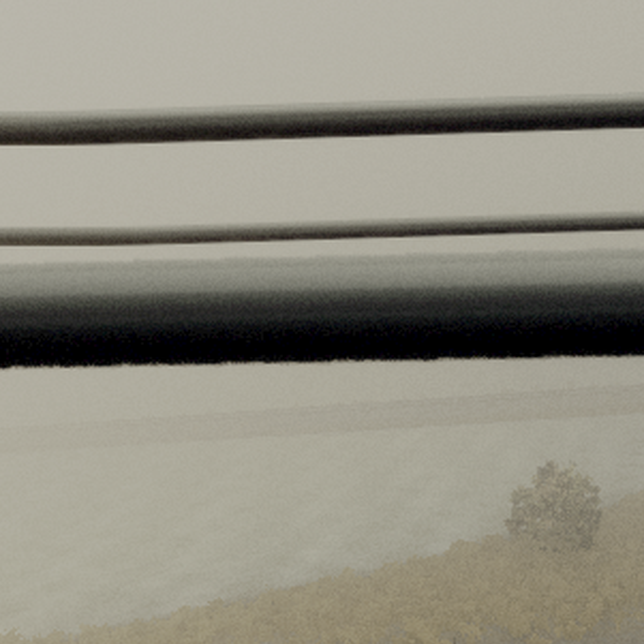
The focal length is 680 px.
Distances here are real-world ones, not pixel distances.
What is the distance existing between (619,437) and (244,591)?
25.8 meters

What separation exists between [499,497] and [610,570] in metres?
9.41

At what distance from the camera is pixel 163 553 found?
27.1 metres

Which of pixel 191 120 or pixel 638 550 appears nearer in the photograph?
pixel 191 120

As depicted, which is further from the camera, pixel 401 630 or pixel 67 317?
pixel 401 630

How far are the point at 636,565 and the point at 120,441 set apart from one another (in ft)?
109

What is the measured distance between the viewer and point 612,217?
10.0 feet

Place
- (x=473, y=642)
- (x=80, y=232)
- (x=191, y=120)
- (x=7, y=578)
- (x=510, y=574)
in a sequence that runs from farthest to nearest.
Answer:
(x=7, y=578)
(x=510, y=574)
(x=473, y=642)
(x=80, y=232)
(x=191, y=120)

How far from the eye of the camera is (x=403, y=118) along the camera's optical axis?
68.1 inches

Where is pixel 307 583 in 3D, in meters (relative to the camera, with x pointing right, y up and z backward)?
(-0.52, -8.90, -22.15)

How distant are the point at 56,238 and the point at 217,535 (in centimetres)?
2749

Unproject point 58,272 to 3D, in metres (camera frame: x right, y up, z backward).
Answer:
(-0.20, 0.03, -0.51)

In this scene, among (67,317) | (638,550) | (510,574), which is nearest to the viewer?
(67,317)

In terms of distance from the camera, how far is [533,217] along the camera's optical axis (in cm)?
306

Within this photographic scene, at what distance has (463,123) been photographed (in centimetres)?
174

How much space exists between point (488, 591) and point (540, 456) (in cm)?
1650

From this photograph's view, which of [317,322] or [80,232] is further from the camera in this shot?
[80,232]

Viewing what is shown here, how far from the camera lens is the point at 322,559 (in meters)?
25.2
